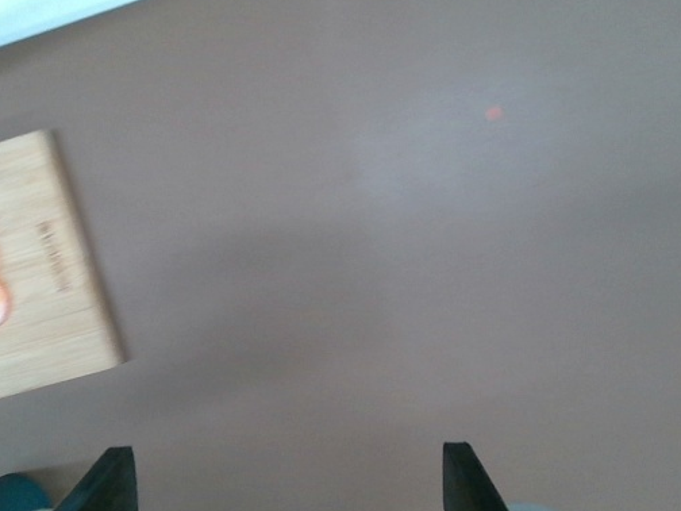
Query: How long would a straight line from the surface at (327,7) to the surface at (220,408) be?
1) 41cm 2) 394cm 3) 185cm 4) 87cm
Result: 1
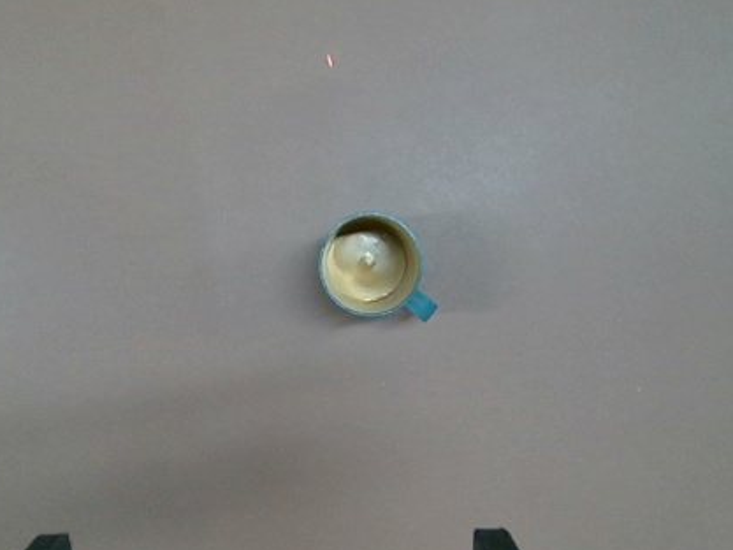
Query: How long would a straight line from the surface at (155,501) to the surface at (69,485) be?
1) 4cm 2) 1cm 3) 2cm 4) 9cm
Result: 4
